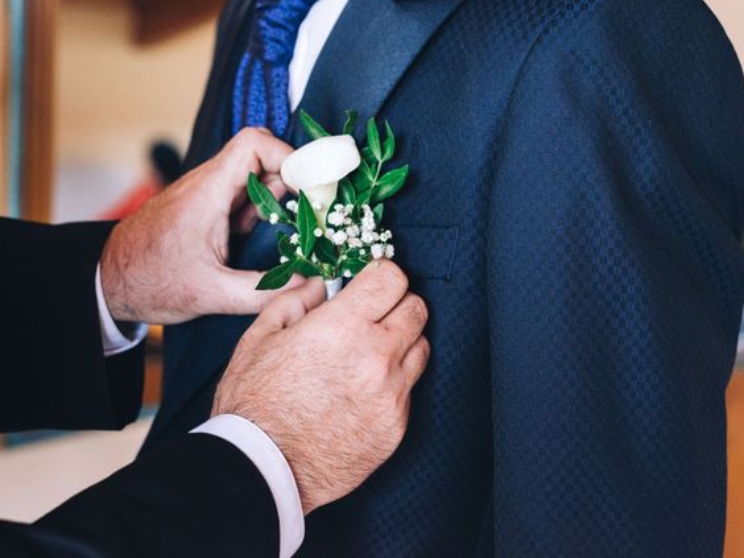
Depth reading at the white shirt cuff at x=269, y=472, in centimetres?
~63.9 cm.
